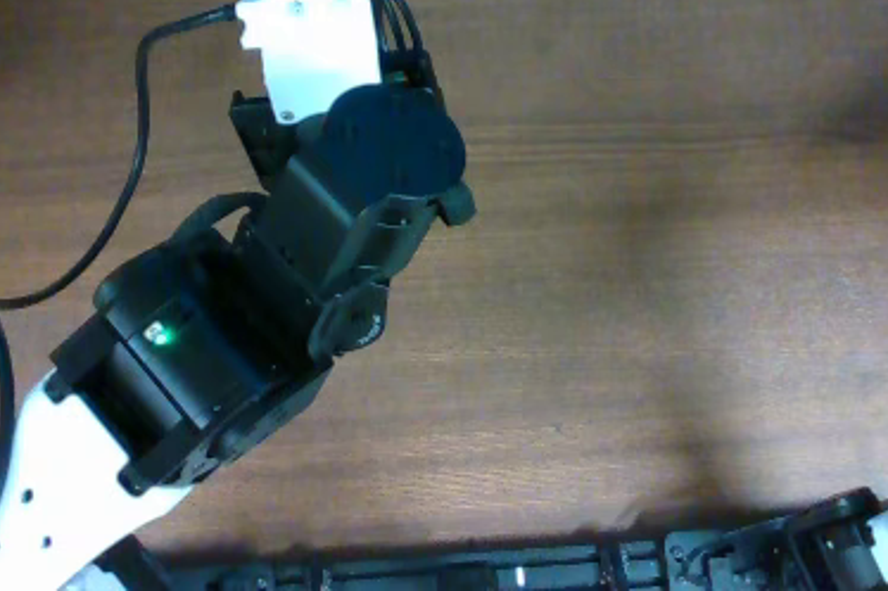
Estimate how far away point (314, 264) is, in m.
0.40
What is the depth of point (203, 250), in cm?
44.7
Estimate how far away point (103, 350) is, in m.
0.40
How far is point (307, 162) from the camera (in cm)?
38.5
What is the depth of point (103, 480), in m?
0.39
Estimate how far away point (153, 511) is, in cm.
40.7
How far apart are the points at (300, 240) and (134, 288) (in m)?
0.07
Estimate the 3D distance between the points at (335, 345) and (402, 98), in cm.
11.9
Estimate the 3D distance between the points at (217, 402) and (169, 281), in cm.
5.1
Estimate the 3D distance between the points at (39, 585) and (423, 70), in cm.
26.9
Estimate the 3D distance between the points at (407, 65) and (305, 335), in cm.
14.7
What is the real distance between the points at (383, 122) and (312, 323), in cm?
8.3
